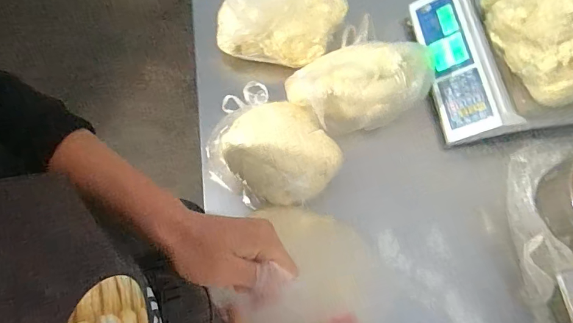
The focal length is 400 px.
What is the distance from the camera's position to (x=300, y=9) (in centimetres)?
77.7

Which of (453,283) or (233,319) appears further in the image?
(453,283)

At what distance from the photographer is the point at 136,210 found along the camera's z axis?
372 mm

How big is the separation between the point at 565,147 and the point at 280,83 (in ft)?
1.901

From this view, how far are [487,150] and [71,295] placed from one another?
0.768m

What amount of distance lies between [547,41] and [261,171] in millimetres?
509

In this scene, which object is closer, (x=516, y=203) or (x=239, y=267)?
(x=239, y=267)

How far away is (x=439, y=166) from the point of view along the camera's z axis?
80.6 centimetres

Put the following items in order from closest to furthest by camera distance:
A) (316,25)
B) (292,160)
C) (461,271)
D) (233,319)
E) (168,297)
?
(168,297) < (233,319) < (292,160) < (461,271) < (316,25)

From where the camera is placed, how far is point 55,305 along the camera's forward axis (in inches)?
10.44

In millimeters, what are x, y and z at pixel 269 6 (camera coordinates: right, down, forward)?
(-35, -304, 764)

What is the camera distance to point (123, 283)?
0.313 m

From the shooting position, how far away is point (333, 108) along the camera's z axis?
73.5 cm

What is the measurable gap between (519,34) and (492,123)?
0.522 ft

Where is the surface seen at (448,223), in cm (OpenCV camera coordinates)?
(30.2, 11.4, 76.1)

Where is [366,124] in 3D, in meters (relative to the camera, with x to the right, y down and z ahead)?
(0.153, -0.073, 0.768)

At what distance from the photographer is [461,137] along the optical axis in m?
0.774

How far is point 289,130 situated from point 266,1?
268 millimetres

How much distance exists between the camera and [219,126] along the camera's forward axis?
28.94 inches

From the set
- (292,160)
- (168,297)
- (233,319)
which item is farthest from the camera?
(292,160)

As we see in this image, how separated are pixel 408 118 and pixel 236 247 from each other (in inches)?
23.60

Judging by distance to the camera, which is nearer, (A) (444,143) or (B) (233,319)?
(B) (233,319)

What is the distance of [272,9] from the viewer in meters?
0.766
